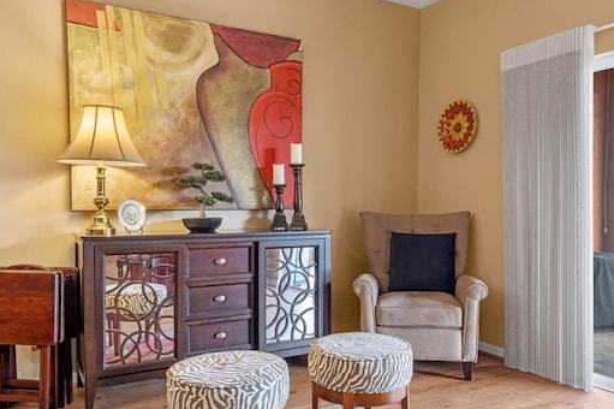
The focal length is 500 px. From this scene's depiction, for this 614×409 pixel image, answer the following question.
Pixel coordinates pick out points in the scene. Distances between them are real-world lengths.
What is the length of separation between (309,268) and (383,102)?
5.24 feet

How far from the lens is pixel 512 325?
3269mm

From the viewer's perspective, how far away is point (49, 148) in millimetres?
2922

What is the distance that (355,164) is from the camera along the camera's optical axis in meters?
3.92

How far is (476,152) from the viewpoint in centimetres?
366

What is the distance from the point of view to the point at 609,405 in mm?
2637

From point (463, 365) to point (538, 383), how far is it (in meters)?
0.45

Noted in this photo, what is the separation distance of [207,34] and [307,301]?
1.85 m

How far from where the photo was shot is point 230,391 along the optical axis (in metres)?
1.76

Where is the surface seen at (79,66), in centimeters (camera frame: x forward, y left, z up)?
(294, 131, 80)

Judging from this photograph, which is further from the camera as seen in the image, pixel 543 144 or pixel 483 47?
pixel 483 47

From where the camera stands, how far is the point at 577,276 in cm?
286

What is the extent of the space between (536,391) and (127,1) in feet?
11.0

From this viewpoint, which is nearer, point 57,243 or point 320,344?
point 320,344

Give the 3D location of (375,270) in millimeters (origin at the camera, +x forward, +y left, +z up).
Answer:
(3612, -497, -473)

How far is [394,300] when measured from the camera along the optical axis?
10.4 feet

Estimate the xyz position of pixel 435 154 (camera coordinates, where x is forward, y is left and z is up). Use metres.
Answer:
(4.04, -1.05, 0.41)

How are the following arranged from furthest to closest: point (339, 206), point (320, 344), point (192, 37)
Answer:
point (339, 206)
point (192, 37)
point (320, 344)

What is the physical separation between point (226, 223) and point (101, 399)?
1255 mm

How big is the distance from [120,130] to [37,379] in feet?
4.78

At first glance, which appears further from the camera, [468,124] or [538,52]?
[468,124]

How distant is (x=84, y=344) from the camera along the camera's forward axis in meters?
2.63

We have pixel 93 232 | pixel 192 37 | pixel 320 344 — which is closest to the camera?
pixel 320 344
